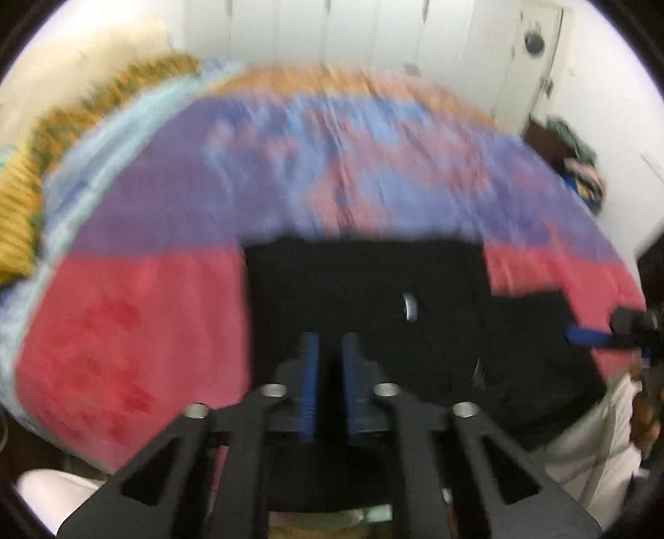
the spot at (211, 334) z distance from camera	21.0 centimeters.
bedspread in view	Yes.
